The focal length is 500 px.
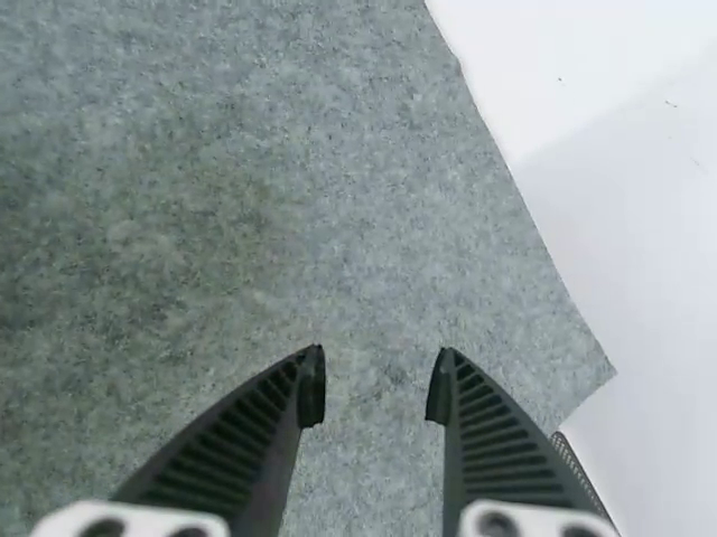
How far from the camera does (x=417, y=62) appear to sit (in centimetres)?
40.2

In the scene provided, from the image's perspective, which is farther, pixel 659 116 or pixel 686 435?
pixel 686 435

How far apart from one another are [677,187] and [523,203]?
11.1 cm

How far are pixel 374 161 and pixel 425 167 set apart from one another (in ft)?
0.148

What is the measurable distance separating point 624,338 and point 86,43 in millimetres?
429

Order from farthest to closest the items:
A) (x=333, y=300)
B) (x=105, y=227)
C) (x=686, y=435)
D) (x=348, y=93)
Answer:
(x=686, y=435), (x=348, y=93), (x=333, y=300), (x=105, y=227)

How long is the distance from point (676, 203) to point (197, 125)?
32.4cm

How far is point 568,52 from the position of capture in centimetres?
37.0

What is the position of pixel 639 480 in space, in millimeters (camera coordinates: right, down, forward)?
(237, 187, 447)

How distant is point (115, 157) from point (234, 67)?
97mm

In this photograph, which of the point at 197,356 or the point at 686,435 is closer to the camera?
the point at 197,356

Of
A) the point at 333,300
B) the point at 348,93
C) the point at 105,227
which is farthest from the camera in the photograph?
the point at 348,93

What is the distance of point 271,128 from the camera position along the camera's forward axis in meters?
0.314

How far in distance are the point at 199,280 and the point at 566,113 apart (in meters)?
0.296

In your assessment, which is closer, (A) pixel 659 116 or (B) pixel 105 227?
(B) pixel 105 227

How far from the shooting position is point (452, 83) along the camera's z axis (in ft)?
1.369

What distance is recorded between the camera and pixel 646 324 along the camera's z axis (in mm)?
403

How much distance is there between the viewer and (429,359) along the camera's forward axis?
0.332 meters

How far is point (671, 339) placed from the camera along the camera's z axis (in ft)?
1.296

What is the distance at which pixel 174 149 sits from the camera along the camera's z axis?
278 millimetres

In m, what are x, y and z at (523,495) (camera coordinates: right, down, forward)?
(0.024, 0.036, 0.081)

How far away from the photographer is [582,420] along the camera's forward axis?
1.509 feet

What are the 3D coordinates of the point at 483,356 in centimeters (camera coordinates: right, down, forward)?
(8.0, 6.2, 35.8)
